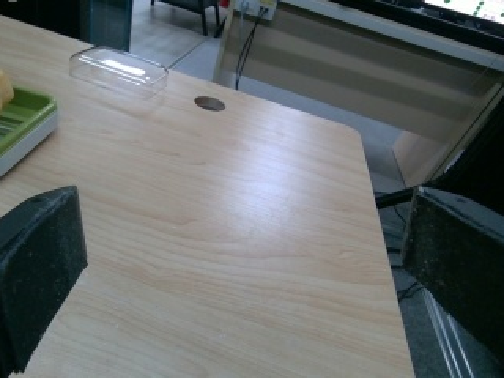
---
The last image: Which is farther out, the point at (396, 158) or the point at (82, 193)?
The point at (396, 158)
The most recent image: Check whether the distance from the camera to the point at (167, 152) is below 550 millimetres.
Yes
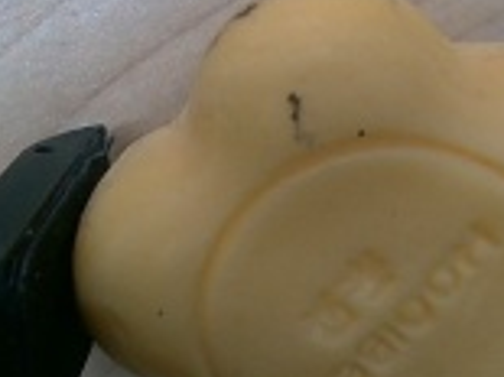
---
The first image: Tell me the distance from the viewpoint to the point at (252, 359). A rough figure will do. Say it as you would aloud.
Two hundred thirty millimetres
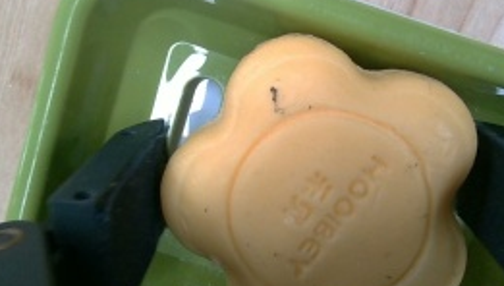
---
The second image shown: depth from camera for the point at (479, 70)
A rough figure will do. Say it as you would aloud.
Sixty-eight millimetres
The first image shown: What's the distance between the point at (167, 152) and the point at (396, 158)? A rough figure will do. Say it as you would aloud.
One thousand eight hundred seventy-nine millimetres
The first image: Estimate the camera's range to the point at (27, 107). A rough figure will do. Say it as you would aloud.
Three hundred forty-seven millimetres
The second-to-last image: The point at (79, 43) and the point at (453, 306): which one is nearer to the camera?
The point at (453, 306)
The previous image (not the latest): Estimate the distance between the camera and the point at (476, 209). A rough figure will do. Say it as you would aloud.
Sixty-six millimetres
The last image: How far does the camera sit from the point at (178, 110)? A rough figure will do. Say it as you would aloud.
One hundred thirteen millimetres
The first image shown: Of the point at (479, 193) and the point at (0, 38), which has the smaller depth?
The point at (0, 38)
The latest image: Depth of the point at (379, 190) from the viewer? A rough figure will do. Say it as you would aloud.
Sixty-six millimetres
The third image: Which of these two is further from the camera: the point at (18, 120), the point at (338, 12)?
The point at (18, 120)
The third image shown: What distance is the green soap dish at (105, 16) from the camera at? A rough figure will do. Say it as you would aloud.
Eighty-four millimetres
